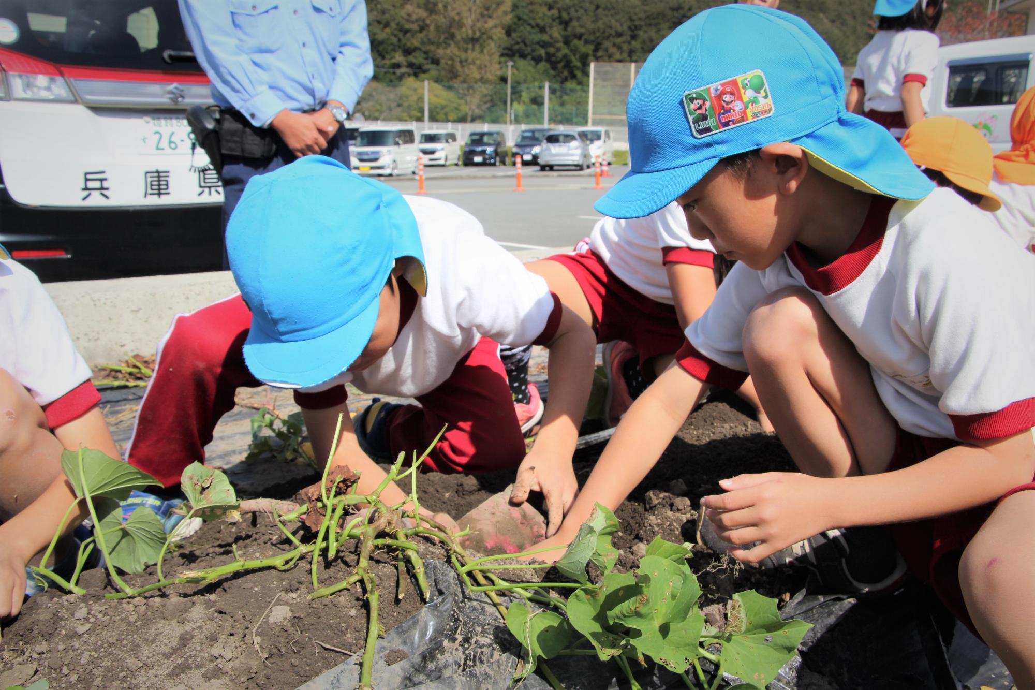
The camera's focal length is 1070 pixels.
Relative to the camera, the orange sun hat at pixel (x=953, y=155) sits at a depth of 2.0 m.
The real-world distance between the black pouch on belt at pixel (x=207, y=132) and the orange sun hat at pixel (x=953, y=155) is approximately 1.5 m.
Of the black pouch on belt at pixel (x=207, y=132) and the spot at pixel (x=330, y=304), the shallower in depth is the spot at pixel (x=330, y=304).
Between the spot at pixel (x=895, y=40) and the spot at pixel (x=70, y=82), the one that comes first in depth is the spot at pixel (x=70, y=82).
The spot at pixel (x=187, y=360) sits 1.7 m from the camera.
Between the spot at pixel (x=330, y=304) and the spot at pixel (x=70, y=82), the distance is 1.5 m.
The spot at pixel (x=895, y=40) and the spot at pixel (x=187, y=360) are 2.2 m apart.
